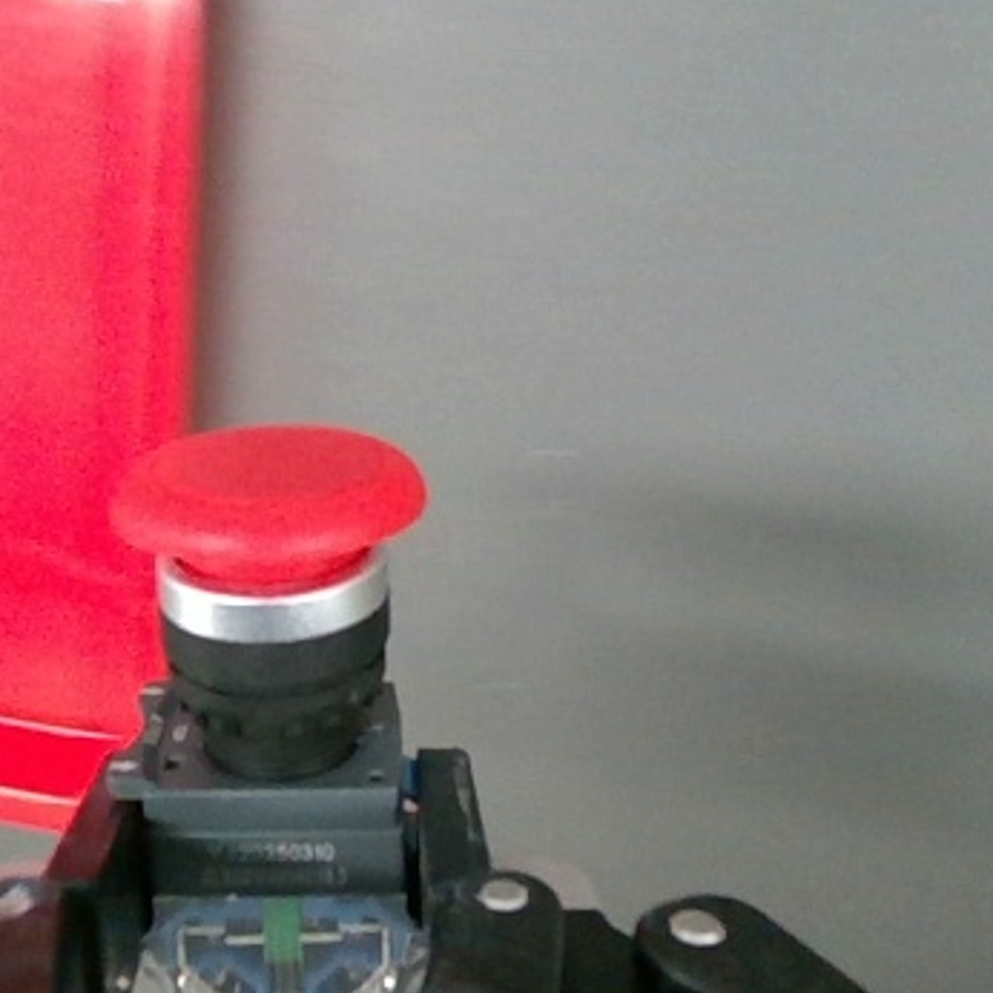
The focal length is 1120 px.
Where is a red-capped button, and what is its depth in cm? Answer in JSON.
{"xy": [256, 506], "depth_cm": 12.9}
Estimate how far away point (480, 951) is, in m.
0.107
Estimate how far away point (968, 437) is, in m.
0.339
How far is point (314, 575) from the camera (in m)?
0.131
